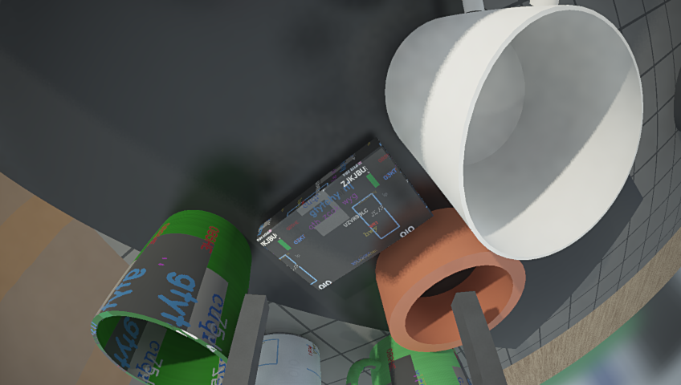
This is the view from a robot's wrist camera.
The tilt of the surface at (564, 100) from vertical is 1°.
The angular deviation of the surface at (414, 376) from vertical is 3°.
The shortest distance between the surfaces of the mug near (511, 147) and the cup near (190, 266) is 10.7 centimetres.
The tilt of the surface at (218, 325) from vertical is 3°.
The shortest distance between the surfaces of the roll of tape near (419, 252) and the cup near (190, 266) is 8.3 centimetres.
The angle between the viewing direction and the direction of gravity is 28°.
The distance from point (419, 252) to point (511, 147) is 8.4 centimetres.
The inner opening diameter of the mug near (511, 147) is 8.7 centimetres.
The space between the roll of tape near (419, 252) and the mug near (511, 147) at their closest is 3.1 centimetres.
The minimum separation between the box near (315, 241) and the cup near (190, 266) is 1.3 centimetres.
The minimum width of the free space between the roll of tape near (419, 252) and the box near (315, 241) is 0.4 centimetres.
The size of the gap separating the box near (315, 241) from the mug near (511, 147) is 1.0 centimetres.
